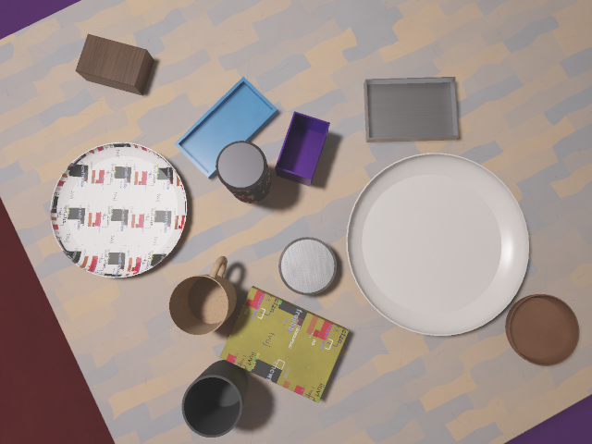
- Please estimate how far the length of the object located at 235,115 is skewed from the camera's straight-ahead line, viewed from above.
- ~44 degrees
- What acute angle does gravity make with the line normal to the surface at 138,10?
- ~0 degrees
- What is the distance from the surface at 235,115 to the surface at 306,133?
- ~12 centimeters
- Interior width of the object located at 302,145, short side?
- ~5 centimeters
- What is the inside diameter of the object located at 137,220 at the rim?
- ~20 centimeters
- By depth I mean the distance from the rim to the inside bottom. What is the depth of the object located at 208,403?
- ~10 centimeters
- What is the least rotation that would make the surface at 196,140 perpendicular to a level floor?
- ~90 degrees
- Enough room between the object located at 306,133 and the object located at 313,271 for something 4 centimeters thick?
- Yes
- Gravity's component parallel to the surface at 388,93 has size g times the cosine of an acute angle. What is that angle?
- ~90 degrees
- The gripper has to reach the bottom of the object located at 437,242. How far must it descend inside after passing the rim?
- ~3 centimeters
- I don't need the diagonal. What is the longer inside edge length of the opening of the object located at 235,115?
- ~14 centimeters
